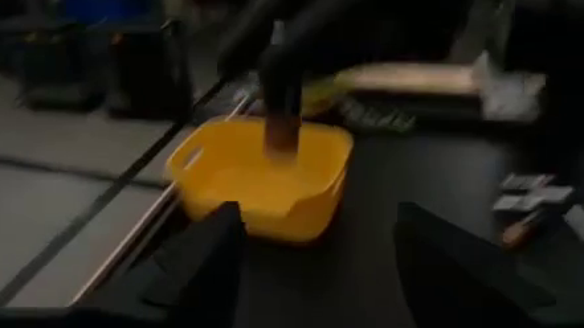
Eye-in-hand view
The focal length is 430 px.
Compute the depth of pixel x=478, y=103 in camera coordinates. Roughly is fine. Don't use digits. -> fifty-one centimetres
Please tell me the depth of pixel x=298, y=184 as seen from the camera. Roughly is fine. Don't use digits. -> forty-two centimetres
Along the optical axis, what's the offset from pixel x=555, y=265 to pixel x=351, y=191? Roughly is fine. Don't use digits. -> nine centimetres
